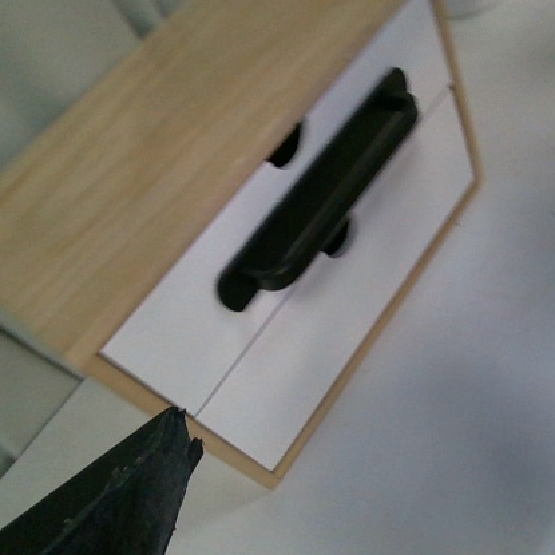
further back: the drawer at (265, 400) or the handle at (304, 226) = drawer
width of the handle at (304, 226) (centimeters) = 3.7
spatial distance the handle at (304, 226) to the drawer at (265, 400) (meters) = 0.128
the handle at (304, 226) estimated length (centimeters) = 18.1
